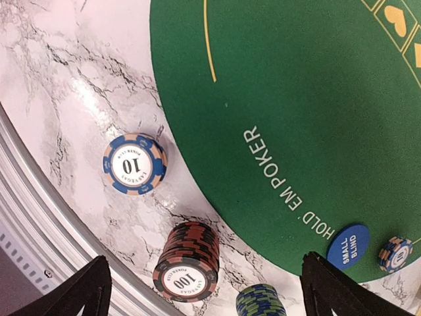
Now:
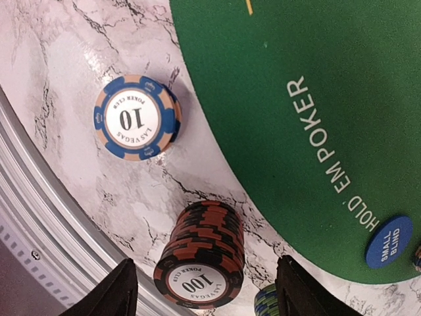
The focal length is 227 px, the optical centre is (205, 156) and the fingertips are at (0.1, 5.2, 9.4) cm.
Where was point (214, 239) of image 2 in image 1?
[194, 248]
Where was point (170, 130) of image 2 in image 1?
[159, 173]
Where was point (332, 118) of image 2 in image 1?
[281, 154]
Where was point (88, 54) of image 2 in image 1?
[93, 113]
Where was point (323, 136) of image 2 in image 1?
[275, 169]
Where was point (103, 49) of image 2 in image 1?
[105, 109]
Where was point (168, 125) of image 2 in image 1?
[158, 170]
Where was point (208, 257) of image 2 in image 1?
[190, 261]
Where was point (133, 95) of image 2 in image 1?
[131, 149]
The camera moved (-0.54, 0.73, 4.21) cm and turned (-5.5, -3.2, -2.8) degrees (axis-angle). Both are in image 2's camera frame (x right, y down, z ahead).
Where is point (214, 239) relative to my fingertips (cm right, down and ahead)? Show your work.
Same point in image 1: (194, 248)
Lens distortion: too large to triangulate
Estimated depth ≈ 9.2 cm
Right of the camera = (x - centre x) × depth / focal length = (214 - 205) × 9.2 / 227 = 0.4 cm
Down from the camera = (y - centre y) × depth / focal length = (239 - 156) × 9.2 / 227 = 3.4 cm
From the fingertips = (right, down, depth) - fingertips = (0.4, 3.4, 9.2) - (0.1, 5.2, 9.4) = (0.3, -1.8, -0.2) cm
Between the fingers? maybe
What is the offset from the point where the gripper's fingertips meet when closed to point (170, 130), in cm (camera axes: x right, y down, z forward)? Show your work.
Same point in image 1: (159, 173)
Lens distortion: small
Corrected for the turn = (159, 173) rotated by (5.5, 3.2, 2.8) degrees = (172, 149)
Disparity in y = 149 - 130 = 19 px
Pixels from centre = 149 - 156 = -7 px
Depth = (focal length × move down - pixels from centre × move ahead) / disparity = (227 × 0.73 - (-7) × 4.21) / 19 = (165.71 - (-29.47)) / 19 = 195.18 / 19 = 10.3 cm
Right of the camera = (x - centre x) × depth / focal length = (170 - 205) × 10.3 / 227 = -1.6 cm
Down from the camera = (y - centre y) × depth / focal length = (130 - 156) × 10.3 / 227 = -1.2 cm
From the fingertips = (right, down, depth) - fingertips = (-1.6, -1.2, 10.3) - (0.1, 5.2, 9.4) = (-1.7, -6.4, 0.9) cm
Between the fingers? no
